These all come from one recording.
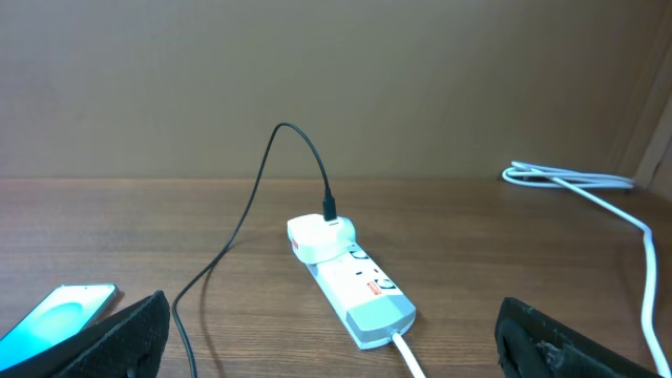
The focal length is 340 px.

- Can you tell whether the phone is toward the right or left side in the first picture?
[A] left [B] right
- A
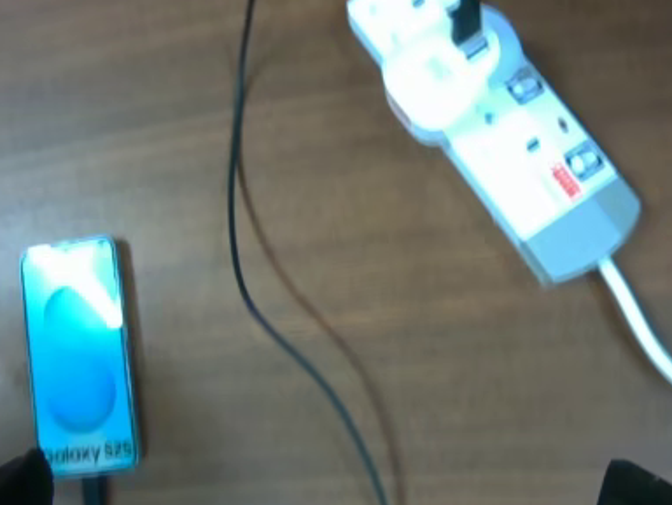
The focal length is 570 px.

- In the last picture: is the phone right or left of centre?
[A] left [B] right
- A
